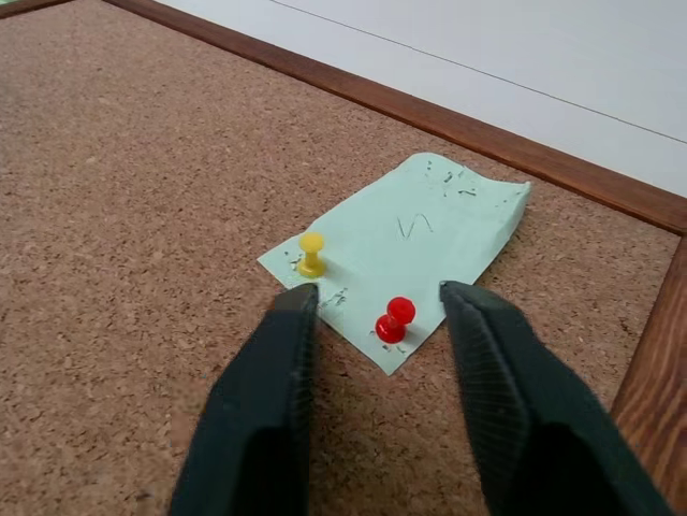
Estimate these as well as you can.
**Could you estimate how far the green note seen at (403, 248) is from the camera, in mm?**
123

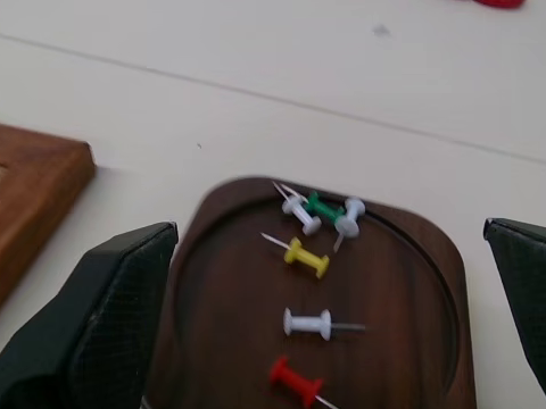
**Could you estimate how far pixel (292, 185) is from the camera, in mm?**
178

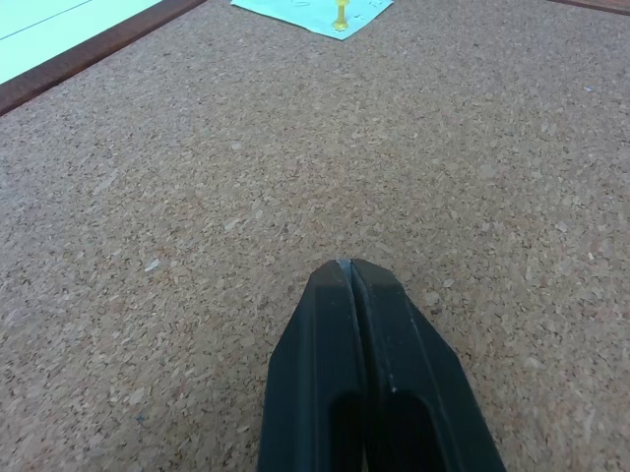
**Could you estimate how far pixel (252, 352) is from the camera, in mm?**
94

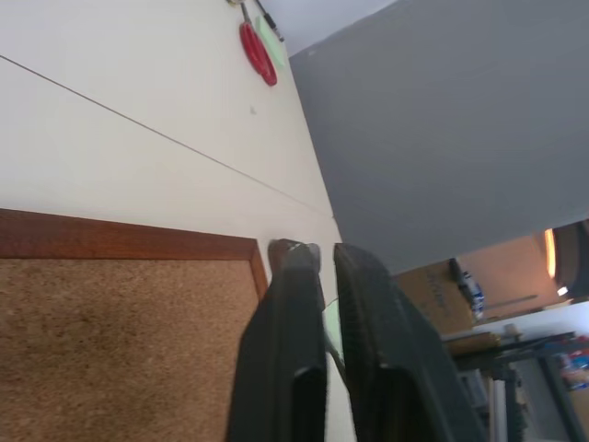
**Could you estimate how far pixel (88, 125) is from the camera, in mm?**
191

